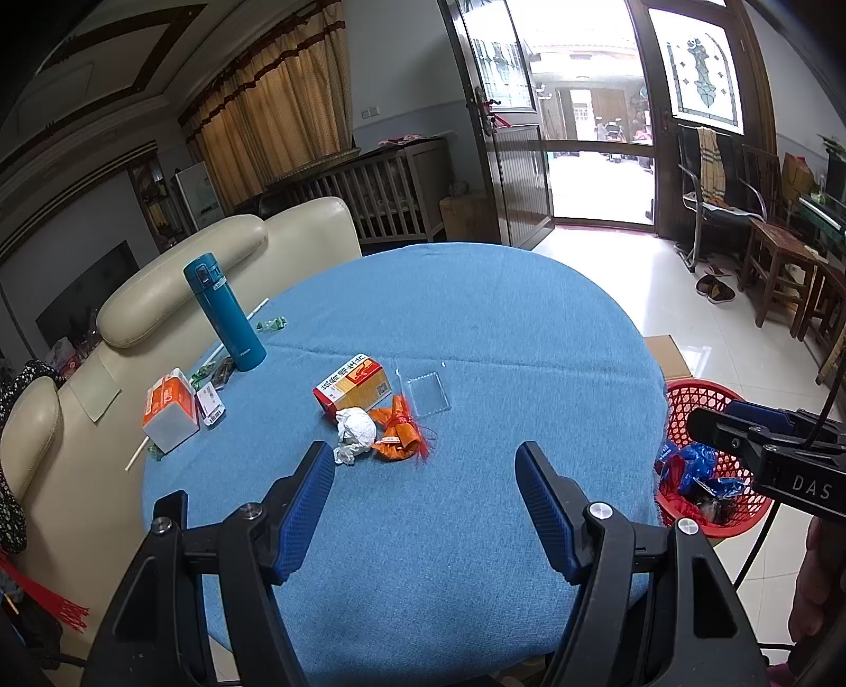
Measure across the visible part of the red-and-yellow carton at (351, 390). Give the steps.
Physical size ≈ 8.4 cm
Edge pixels: (324, 411), (382, 368)
Apparent size = √((382 - 324)² + (411 - 368)²) = 72 px
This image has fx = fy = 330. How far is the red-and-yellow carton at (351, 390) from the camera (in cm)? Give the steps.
Distance from the camera = focal length · physical size / apparent size = 330 · 8.4 / 72 = 38.5 cm
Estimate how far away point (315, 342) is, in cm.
54.7
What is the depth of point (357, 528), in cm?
27.3
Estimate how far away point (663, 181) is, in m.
1.607
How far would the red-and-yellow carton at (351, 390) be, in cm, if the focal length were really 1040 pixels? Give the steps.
Distance from the camera = focal length · physical size / apparent size = 1040 · 8.4 / 72 = 121.3 cm
